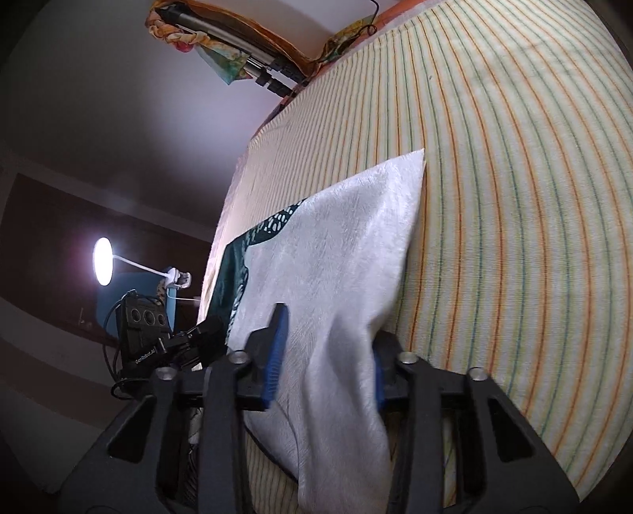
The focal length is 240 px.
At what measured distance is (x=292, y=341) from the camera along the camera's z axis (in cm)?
14.0

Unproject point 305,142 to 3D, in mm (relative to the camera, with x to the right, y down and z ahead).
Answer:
(-12, -116, 249)

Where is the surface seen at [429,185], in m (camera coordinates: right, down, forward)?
(0.057, -0.033, 0.111)

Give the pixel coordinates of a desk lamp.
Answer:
[103, 267]

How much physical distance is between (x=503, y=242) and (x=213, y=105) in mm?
645

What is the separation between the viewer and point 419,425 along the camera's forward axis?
49 mm

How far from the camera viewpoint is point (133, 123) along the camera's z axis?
56.3 centimetres

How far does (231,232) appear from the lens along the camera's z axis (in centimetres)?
39.3

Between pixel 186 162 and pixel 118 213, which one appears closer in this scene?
pixel 186 162

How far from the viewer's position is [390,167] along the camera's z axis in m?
0.124

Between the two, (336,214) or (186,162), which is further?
(186,162)

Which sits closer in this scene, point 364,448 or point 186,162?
point 364,448

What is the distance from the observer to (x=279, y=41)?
277mm

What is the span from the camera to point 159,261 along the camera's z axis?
1382mm

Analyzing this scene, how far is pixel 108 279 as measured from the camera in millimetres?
386

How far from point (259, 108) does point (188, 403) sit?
0.591 m

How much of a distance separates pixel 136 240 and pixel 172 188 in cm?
57.3

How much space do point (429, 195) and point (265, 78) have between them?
0.389 meters
